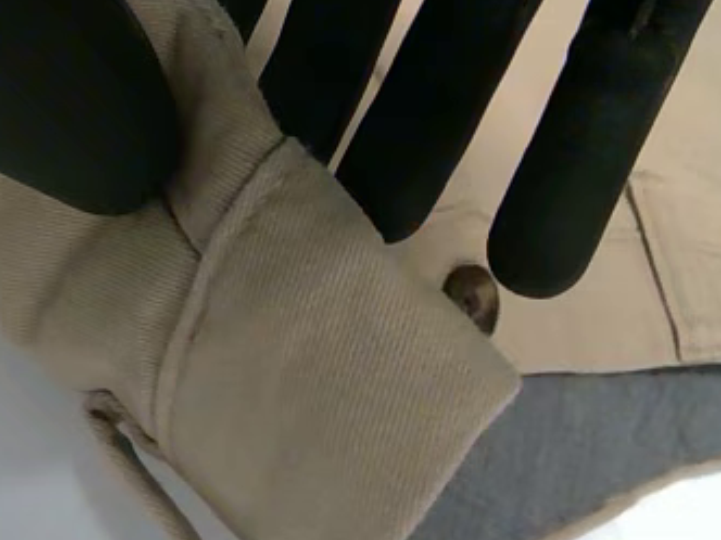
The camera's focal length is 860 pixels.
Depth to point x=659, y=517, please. About 10 inches from the camera.
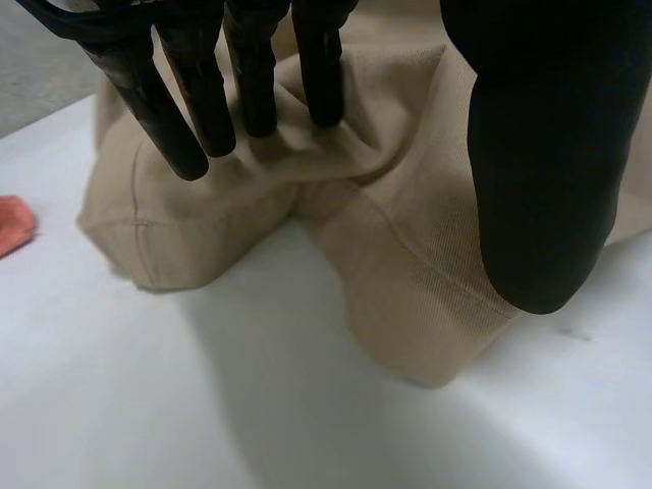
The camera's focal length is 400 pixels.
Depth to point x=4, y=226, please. About 11 inches from the camera.
